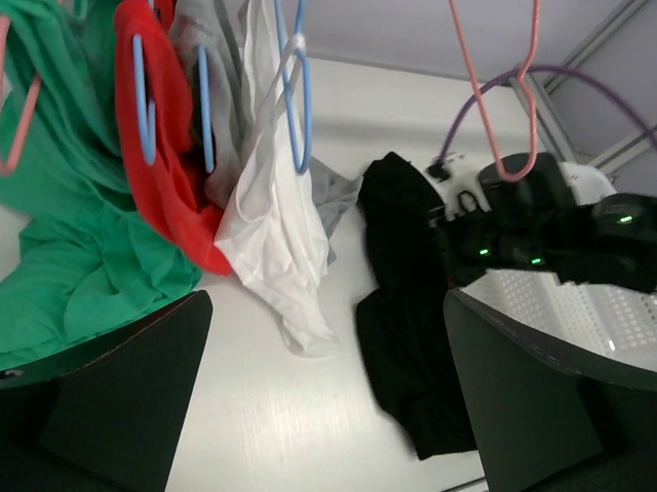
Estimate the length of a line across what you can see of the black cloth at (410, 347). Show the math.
Physical span ≈ 42.3 cm
Opposite edges: (384, 158), (426, 457)
Span in pixels = sqrt((426 - 384)^2 + (457 - 158)^2) = 302 px
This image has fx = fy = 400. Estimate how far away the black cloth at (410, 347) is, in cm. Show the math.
Depth = focal length * physical span / span in pixels = 400 * 42.3 / 302 = 56.0 cm
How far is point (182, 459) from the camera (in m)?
0.40
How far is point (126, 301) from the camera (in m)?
0.39
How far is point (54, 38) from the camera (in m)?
0.19
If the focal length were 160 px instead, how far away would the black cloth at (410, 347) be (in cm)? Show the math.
Depth = focal length * physical span / span in pixels = 160 * 42.3 / 302 = 22.4 cm
